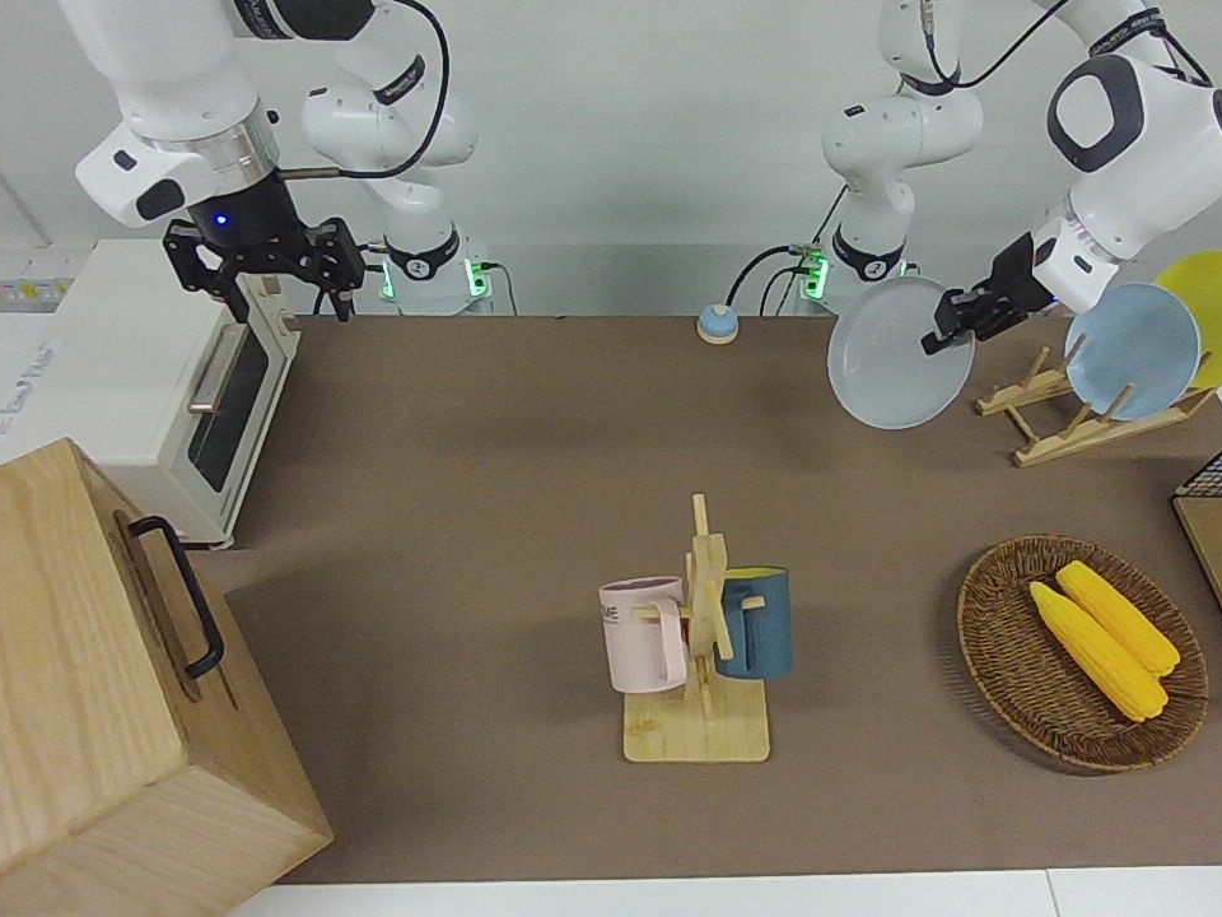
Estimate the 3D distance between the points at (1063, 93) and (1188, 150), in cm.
13.4
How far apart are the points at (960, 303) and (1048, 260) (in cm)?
11.6
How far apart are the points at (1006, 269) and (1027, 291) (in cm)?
3.2
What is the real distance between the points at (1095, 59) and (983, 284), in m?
0.221
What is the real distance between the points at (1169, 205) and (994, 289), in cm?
17.0
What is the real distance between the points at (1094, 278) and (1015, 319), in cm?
15.5
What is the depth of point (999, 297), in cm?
82.6
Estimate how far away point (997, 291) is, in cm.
81.7
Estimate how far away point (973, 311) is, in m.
0.850
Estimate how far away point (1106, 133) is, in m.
0.700
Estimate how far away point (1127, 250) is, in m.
0.732
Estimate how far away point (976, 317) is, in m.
0.861
